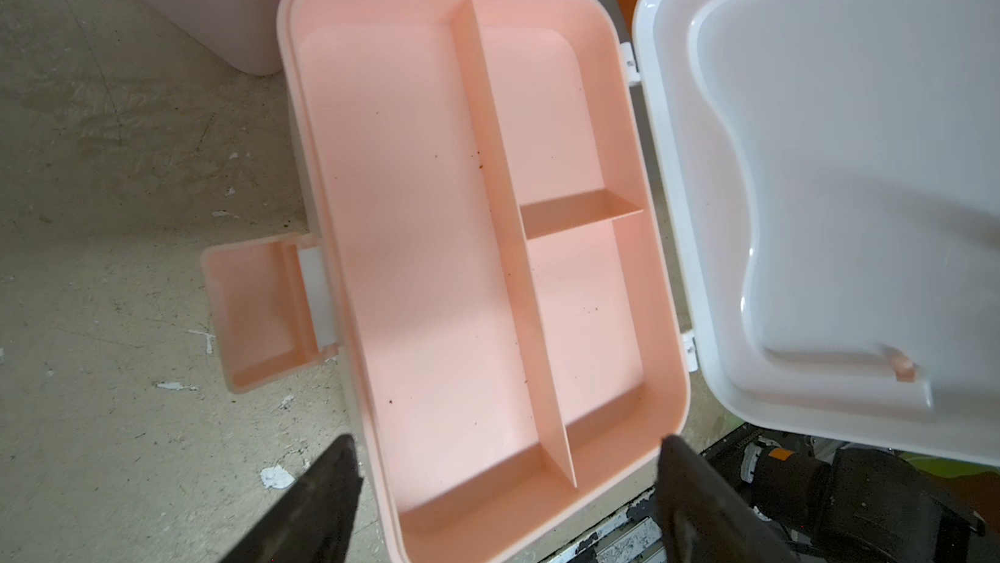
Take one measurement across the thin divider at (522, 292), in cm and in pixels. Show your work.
Physical span ≈ 20.5 cm
Edge pixels: (461, 3), (561, 476)
Apparent span = √((561 − 461)² + (476 − 3)²) = 483 px
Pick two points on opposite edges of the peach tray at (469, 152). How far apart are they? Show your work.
Physical span ≈ 19.4 cm
Edge pixels: (213, 315), (655, 223)
Apparent span = √((655 − 213)² + (315 − 223)²) = 451 px
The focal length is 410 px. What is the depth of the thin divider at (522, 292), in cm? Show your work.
Depth = focal length × physical span ÷ apparent span = 410 × 20.5 ÷ 483 = 17.4 cm
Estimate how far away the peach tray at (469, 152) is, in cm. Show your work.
Depth = focal length × physical span ÷ apparent span = 410 × 19.4 ÷ 451 = 17.6 cm
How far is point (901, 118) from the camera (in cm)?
16.3
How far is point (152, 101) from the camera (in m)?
0.22
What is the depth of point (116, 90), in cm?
21.8
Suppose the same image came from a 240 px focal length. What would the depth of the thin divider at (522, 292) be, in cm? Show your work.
Depth = focal length × physical span ÷ apparent span = 240 × 20.5 ÷ 483 = 10.2 cm
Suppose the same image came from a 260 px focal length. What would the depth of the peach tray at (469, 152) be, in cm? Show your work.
Depth = focal length × physical span ÷ apparent span = 260 × 19.4 ÷ 451 = 11.2 cm
